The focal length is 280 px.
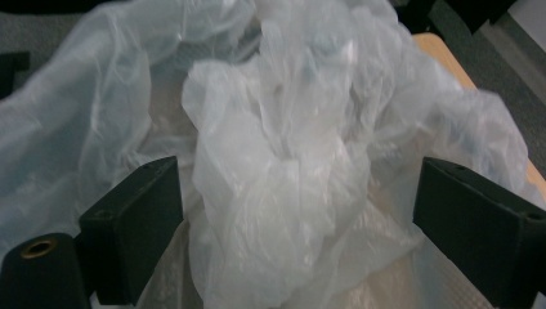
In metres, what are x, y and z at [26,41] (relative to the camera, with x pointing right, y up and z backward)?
(-1.147, 0.524, -1.298)

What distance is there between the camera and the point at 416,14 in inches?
56.94

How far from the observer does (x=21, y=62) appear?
1238mm

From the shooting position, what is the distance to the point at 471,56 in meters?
1.49

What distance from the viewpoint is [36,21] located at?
4.461ft

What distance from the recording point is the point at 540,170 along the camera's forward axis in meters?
1.20

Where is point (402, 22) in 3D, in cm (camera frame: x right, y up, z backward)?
(71.0, 71.9, -151.9)

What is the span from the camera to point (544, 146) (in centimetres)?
125.9

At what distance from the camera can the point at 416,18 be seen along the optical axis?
1.47 metres

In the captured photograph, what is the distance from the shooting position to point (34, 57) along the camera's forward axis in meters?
1.26

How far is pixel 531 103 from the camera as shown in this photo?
136.7 centimetres

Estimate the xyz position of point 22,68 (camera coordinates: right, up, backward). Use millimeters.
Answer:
(-1100, 375, -1224)
